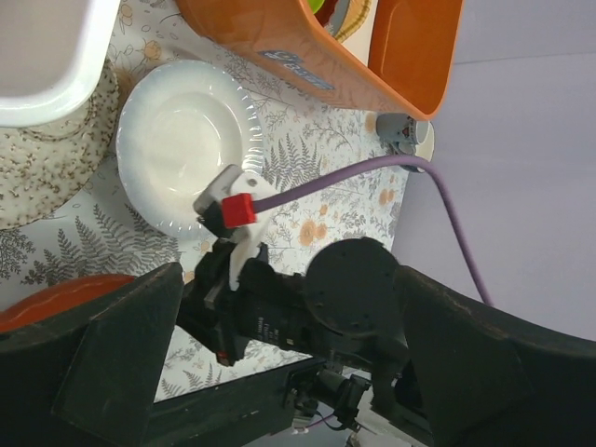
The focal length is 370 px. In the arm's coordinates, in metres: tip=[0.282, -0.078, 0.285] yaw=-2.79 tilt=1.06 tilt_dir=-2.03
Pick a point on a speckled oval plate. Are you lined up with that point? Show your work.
Speckled oval plate: at (48, 160)
Where the gripper would land if it went straight down: (45, 204)
Error right in the picture: about 0.008 m
Error up in the picture: about 0.036 m
Picture right, in the arm's axes = (cos(yaw), sin(yaw)) = (cos(-2.79), sin(-2.79)) = (-0.939, -0.344)
Picture up, in the arm's axes = (-sin(yaw), cos(yaw)) = (0.344, -0.939)
Move = error right * picture right + error up * picture up = 0.008 * (-0.939, -0.344) + 0.036 * (0.344, -0.939) = (0.005, -0.037) m
Goal = tip + move = (0.282, -0.078) + (0.005, -0.037) = (0.287, -0.115) m
Distance to move = sqrt(0.005^2 + (-0.037)^2) = 0.037 m
Lined up (within 0.02 m)? 0.037 >= 0.02, so no
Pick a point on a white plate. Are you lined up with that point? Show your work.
White plate: at (189, 120)
Where the gripper would land if it went straight down: (45, 204)
Error right in the picture: about 0.144 m
Error up in the picture: about 0.073 m
Picture right, in the arm's axes = (cos(yaw), sin(yaw)) = (cos(-2.79), sin(-2.79)) = (-0.939, -0.344)
Picture up, in the arm's axes = (-sin(yaw), cos(yaw)) = (0.344, -0.939)
Move = error right * picture right + error up * picture up = 0.144 * (-0.939, -0.344) + 0.073 * (0.344, -0.939) = (-0.110, -0.118) m
Goal = tip + move = (0.282, -0.078) + (-0.110, -0.118) = (0.172, -0.196) m
Distance to move = sqrt((-0.110)^2 + (-0.118)^2) = 0.161 m
Lined up (within 0.02 m)? 0.161 >= 0.02, so no
